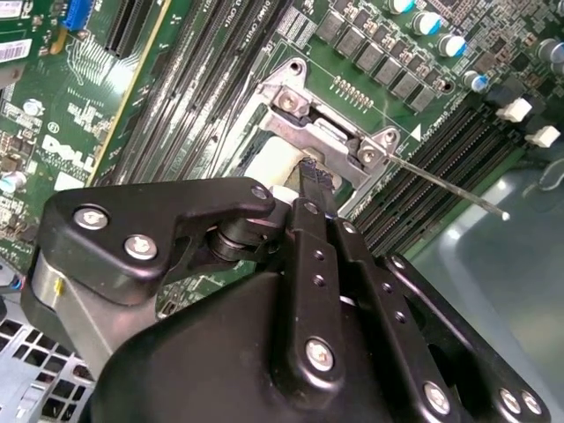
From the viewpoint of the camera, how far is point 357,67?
0.500 feet

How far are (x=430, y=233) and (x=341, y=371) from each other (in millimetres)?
153

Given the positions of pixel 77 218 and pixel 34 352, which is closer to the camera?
pixel 77 218

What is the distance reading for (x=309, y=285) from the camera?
7.9 centimetres

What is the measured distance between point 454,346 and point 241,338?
0.211ft

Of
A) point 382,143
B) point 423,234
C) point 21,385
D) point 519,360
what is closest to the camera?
point 519,360

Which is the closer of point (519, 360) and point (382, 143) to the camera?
point (519, 360)

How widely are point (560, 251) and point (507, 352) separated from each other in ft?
0.155

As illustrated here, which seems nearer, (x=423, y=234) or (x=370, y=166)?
(x=370, y=166)

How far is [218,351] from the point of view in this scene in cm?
6.2

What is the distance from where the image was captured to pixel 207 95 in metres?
0.158

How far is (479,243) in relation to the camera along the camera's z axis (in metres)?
0.178

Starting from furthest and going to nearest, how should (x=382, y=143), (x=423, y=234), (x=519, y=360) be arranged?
1. (x=423, y=234)
2. (x=382, y=143)
3. (x=519, y=360)

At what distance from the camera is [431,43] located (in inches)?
5.80

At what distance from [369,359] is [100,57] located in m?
0.159

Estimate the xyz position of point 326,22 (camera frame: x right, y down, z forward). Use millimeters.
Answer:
(18, -74, 138)

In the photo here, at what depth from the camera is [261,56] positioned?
150 millimetres

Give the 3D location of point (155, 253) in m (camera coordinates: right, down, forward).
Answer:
(-0.025, 0.009, 0.070)

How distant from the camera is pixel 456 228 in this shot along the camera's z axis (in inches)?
7.58

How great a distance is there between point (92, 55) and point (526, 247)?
0.211m

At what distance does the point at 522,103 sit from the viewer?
5.63 inches

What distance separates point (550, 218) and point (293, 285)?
5.49 inches

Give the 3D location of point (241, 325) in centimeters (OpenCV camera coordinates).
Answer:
(-0.8, 2.3, 6.9)
